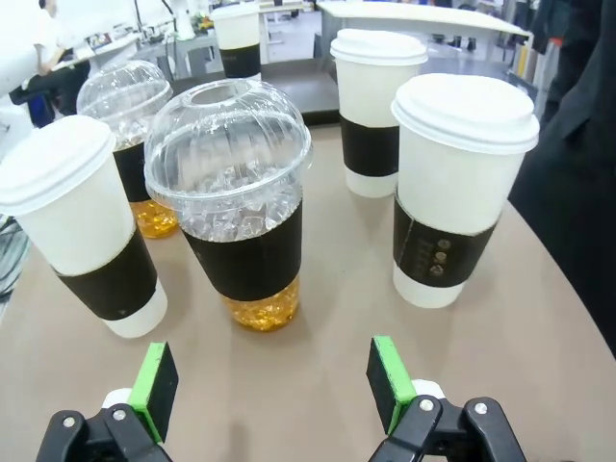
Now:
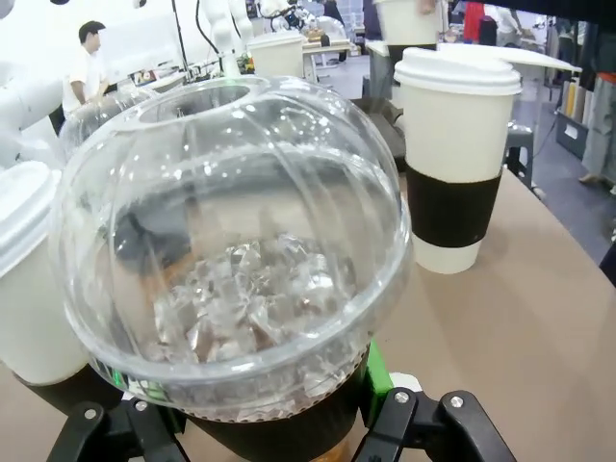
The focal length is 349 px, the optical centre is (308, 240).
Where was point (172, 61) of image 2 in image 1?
[127, 22]
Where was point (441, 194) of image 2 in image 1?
[364, 136]
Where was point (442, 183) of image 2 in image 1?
[363, 127]
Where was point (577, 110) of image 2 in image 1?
[528, 71]
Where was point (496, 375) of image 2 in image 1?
hidden
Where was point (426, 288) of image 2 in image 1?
[357, 208]
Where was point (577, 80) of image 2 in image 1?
[527, 43]
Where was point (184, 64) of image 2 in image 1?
[138, 25]
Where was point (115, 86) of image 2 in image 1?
[72, 50]
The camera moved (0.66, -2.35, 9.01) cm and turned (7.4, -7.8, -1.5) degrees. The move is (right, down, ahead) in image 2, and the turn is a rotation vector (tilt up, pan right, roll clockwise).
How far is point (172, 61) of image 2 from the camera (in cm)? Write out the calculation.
Match in image 1: (127, 22)
Lens distortion: too large to triangulate
Depth: about 203.1 cm
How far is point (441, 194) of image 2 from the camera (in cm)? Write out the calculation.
Match in image 1: (364, 136)
Lens distortion: too large to triangulate
Depth: about 23.1 cm
